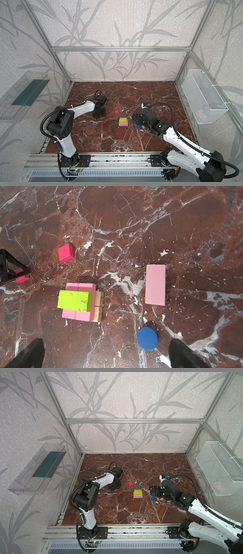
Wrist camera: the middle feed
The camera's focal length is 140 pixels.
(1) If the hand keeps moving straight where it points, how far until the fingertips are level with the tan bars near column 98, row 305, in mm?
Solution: About 134 mm.
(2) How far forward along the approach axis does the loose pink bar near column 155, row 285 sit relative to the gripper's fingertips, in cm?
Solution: Still 12.4 cm.
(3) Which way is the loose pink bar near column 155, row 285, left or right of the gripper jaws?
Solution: Right.
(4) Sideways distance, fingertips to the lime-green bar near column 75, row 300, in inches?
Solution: 1.8 in to the left to line up with the lime-green bar near column 75, row 300.
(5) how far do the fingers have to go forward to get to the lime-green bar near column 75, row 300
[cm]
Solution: 12.6 cm ahead.
